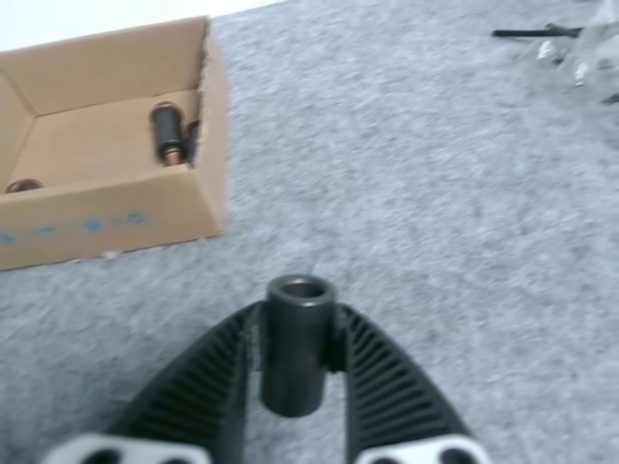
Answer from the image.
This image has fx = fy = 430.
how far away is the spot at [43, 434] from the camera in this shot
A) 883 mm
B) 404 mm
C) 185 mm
C
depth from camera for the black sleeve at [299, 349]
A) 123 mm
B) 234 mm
A
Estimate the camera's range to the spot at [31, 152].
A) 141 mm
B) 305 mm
B
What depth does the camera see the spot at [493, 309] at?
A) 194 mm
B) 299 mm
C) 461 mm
A
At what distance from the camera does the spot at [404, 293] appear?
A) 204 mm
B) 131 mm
A
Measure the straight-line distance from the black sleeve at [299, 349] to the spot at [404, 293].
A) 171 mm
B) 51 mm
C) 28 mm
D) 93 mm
D
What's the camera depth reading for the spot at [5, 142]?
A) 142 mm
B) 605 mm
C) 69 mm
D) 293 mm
D
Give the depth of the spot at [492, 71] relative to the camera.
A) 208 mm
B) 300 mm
B
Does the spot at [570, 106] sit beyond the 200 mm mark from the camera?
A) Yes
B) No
A
